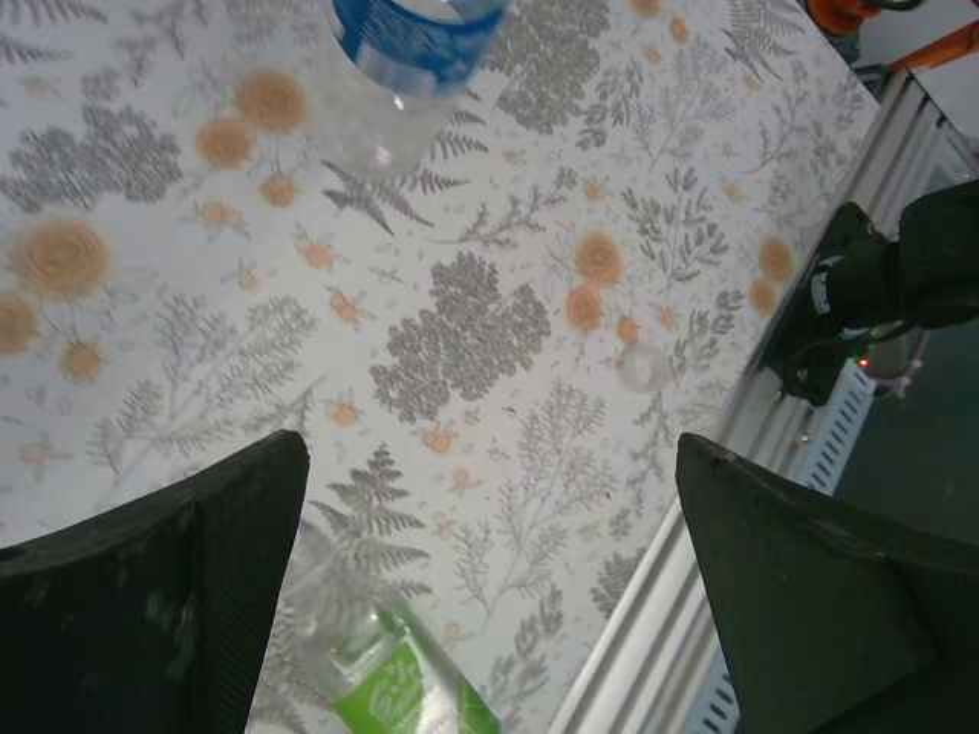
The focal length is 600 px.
Would advancing the gripper 9 cm along its pointing direction carry the fingertips beyond the point level with the small pale disc?
A) No
B) Yes
A) No
Should a helper move the small pale disc left or right, as seen here, to put it in line with the gripper?
A) left
B) right
A) left
To get to the small pale disc in this view, which way must the green-label bottle slide, left or right?
A) left
B) right
B) right
Starting from the green-label bottle, which way in the image do you go to reach the small pale disc: up or down?
A) up
B) down
A) up
If the robot picked up the small pale disc and set it down at the green-label bottle, would the object move farther from the camera or closer to the camera?
A) closer
B) farther
A) closer
